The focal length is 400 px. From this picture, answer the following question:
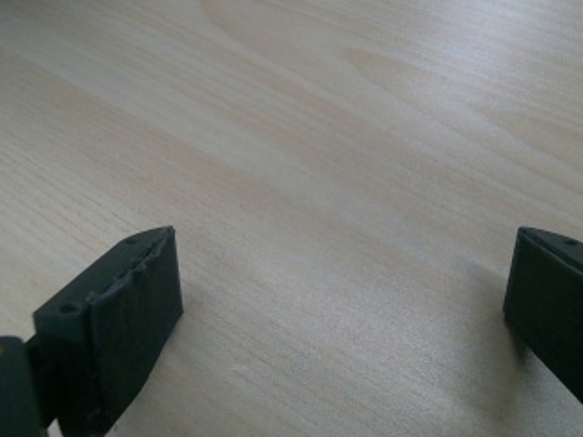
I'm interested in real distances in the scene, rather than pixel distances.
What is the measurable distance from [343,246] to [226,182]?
0.042 m

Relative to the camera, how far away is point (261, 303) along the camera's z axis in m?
0.107

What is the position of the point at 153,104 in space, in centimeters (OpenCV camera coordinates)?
(-4.8, -4.0, 14.1)

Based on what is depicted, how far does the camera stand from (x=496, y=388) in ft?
0.313

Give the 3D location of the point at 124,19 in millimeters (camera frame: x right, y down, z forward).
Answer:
(-68, -82, 163)

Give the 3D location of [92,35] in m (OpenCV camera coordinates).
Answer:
(-0.079, -0.073, 0.159)

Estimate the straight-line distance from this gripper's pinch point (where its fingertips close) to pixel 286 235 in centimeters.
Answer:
1.5

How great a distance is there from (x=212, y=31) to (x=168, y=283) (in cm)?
11.5

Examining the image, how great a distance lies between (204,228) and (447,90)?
0.324 feet

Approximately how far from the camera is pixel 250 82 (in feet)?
0.475

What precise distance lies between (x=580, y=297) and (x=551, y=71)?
0.375ft

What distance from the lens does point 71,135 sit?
5.31 inches

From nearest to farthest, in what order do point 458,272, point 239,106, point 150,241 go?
point 150,241, point 458,272, point 239,106

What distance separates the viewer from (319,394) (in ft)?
0.314

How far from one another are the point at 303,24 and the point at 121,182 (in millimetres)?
95

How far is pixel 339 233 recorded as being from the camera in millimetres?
116

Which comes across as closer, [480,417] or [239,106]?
[480,417]

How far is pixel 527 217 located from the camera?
0.384ft

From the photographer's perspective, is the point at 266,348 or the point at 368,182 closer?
the point at 266,348

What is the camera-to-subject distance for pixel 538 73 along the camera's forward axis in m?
0.145

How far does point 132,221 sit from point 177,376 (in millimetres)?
48

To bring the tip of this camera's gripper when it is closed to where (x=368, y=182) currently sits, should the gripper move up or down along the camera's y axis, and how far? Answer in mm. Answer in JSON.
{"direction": "up", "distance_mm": 20}

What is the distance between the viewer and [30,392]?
0.052 meters

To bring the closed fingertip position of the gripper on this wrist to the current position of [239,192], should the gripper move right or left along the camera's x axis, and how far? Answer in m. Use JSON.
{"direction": "left", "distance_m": 0.029}

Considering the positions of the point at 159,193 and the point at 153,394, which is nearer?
the point at 153,394

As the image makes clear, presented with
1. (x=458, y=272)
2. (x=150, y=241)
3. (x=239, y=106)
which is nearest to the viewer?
(x=150, y=241)

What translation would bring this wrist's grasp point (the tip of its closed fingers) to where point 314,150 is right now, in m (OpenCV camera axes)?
(-0.005, -0.031, 0.018)
